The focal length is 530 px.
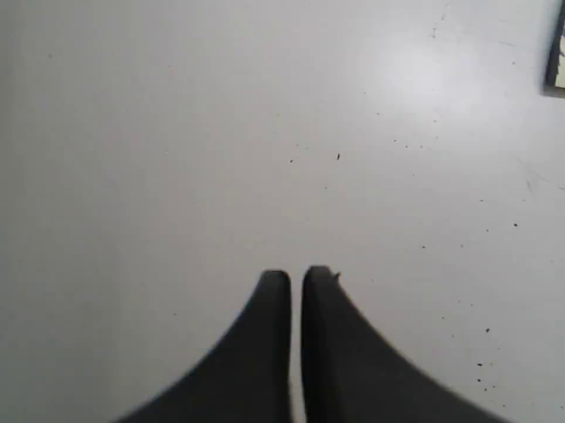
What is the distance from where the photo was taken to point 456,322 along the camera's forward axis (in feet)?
0.979

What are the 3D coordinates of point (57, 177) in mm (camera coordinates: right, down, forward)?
(-140, -21, 333)

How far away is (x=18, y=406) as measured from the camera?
0.992 ft

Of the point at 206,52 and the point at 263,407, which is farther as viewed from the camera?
the point at 206,52

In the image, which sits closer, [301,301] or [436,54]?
[301,301]

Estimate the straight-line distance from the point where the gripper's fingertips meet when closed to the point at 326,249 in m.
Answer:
0.193

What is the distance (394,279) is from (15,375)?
0.724 feet

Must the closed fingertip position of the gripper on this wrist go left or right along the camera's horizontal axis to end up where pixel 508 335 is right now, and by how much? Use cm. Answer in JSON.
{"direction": "right", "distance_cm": 12.1}

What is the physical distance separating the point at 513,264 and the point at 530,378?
0.062m

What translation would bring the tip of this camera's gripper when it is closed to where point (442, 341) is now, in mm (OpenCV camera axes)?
(85, 45, 176)

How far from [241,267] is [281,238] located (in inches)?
1.13

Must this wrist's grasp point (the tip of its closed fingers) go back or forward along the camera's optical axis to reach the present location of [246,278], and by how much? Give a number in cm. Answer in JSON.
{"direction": "forward", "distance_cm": 19.1}

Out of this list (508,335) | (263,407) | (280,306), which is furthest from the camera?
(508,335)

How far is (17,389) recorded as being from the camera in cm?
30.5

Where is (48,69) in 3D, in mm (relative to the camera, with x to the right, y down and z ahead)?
(-154, -94, 350)

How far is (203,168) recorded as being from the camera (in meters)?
0.329

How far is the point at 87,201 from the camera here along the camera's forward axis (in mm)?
329

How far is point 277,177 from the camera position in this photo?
1.064ft

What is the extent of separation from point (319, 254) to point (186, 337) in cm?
9.0

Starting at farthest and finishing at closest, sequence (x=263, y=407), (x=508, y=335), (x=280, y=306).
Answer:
(x=508, y=335) > (x=280, y=306) > (x=263, y=407)

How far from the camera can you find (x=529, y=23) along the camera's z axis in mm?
337

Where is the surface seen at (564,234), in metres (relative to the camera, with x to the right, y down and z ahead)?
(0.163, 0.013, 0.306)

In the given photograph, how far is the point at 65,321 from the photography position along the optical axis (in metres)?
0.312

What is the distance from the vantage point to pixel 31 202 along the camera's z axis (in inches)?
13.02

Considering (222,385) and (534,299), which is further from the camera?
(534,299)

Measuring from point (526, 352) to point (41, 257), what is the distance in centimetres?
28.4

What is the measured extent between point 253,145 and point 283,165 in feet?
0.077
